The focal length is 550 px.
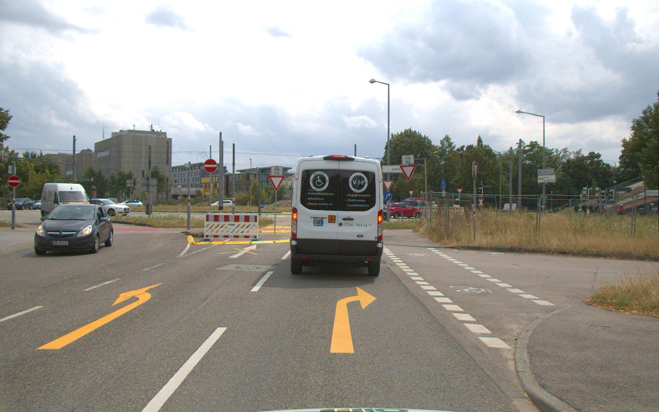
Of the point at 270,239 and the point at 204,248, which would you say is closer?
the point at 204,248

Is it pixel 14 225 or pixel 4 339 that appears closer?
pixel 4 339

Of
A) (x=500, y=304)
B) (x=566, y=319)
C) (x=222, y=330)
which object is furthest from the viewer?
(x=500, y=304)

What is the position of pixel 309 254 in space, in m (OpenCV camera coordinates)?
(-0.51, 0.99, 11.15)

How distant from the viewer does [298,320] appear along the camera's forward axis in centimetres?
740

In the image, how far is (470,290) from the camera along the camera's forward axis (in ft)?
35.0

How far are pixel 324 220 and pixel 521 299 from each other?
3.98 m

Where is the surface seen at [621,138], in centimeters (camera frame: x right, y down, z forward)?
(2715, -577, 5247)

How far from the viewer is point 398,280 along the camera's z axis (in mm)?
11784

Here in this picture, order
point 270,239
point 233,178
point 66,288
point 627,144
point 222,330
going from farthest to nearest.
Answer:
point 627,144 → point 233,178 → point 270,239 → point 66,288 → point 222,330

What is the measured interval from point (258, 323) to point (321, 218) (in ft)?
13.7

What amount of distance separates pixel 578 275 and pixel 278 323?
9.17 meters

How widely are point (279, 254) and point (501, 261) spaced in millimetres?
6776

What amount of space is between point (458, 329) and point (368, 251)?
4.24 metres

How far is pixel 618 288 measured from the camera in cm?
923

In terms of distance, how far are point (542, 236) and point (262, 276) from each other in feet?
40.0

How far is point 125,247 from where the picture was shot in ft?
63.7

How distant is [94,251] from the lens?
18.1 m

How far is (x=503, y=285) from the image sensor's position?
449 inches

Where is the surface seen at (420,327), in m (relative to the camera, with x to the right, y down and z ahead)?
(1.08, 1.51, 7.02)

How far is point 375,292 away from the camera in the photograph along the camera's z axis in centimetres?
1017

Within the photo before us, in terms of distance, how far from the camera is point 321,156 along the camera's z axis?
37.3ft

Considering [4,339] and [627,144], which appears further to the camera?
[627,144]
